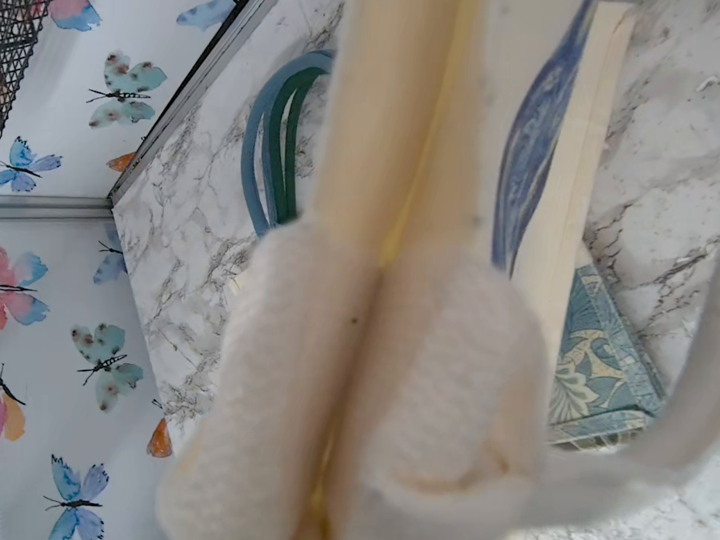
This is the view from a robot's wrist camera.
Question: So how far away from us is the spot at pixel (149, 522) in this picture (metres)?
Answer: 0.726

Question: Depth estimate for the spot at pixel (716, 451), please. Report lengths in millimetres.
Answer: 337

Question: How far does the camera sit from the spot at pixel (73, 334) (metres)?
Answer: 0.729

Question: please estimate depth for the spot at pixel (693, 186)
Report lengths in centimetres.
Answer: 33.3

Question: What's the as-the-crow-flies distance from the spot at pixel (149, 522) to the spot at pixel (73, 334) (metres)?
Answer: 0.322

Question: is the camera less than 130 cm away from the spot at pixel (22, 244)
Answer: yep

